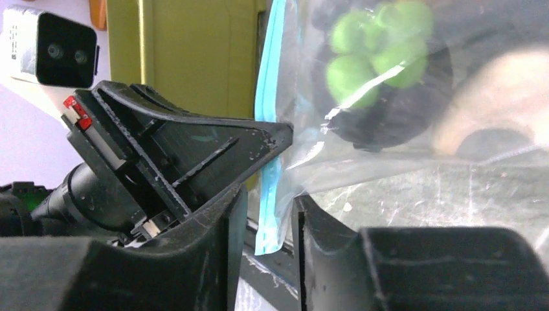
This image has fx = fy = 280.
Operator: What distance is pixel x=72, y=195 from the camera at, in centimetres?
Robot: 18.3 cm
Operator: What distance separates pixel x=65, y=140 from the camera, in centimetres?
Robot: 70.7 cm
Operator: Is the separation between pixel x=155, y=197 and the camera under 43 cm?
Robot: Yes
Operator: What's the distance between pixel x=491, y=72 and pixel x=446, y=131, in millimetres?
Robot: 50 mm
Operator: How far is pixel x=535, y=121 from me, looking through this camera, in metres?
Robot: 0.177 m
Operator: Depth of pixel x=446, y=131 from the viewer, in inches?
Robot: 8.6 in
